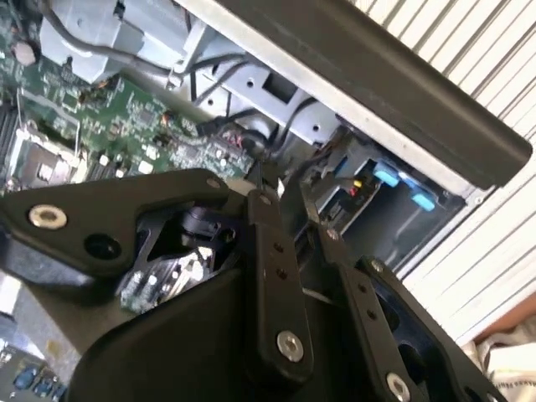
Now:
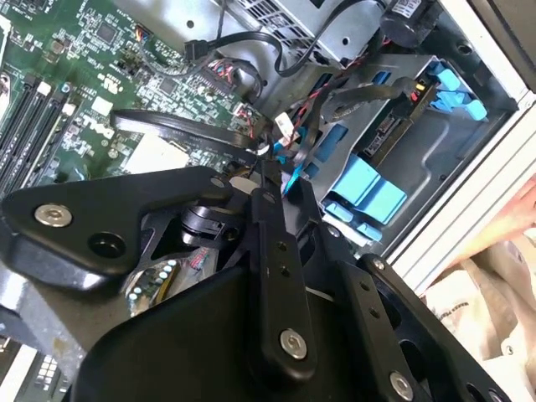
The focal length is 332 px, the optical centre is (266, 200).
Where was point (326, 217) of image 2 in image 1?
hidden
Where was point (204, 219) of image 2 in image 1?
moved
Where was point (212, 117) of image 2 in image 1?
[229, 175]
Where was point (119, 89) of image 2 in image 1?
[157, 155]
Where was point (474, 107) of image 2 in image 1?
[421, 200]
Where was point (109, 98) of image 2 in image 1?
[150, 162]
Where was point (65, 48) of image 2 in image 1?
[120, 129]
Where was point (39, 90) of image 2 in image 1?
[101, 162]
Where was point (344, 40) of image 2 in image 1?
[315, 127]
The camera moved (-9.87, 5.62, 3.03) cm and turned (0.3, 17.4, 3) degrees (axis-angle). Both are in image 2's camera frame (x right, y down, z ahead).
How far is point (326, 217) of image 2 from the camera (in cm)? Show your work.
In image 1: hidden, so can't triangulate
Depth by eye: about 21.9 cm
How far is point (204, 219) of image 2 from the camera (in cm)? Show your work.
In image 1: it moved, so can't triangulate
Depth by eye: about 10.3 cm
